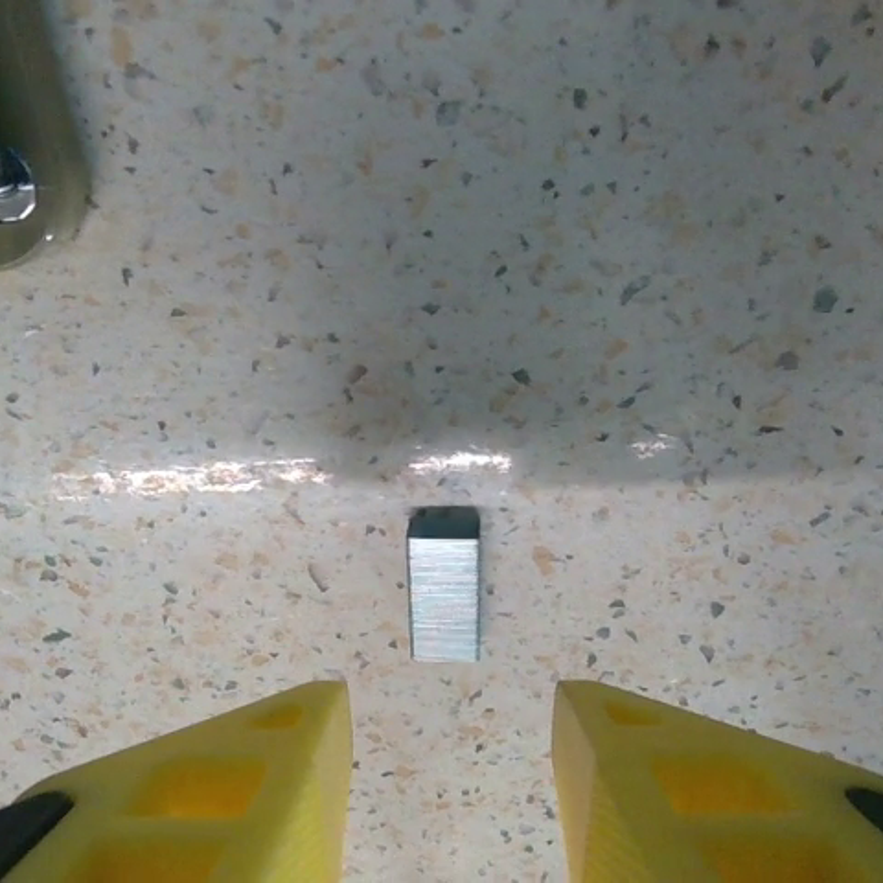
Projected onto the approach axis, the distance from the fingertips to the silvery staple strip at (x=444, y=534) comes to 3.5 centimeters.
The end effector points straight at the silvery staple strip at (x=444, y=534) after shifting 0.1 centimeters to the left and 0.6 centimeters up.
